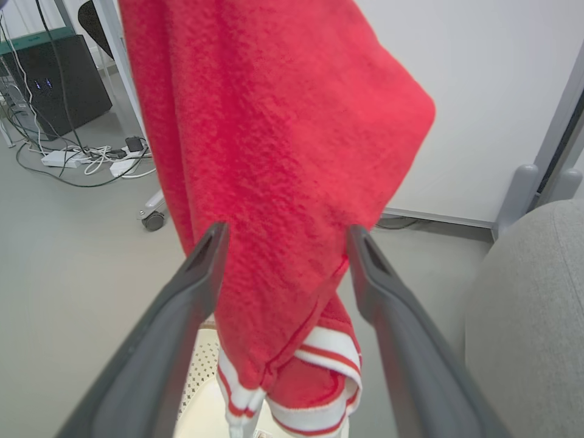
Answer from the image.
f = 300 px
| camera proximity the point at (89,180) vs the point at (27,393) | point at (27,393) |
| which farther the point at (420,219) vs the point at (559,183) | point at (420,219) |
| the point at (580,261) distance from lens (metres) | 0.283 |
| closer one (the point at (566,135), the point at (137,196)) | point at (566,135) |
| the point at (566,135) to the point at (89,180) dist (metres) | 1.514 |
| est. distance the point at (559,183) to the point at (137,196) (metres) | 1.221 |
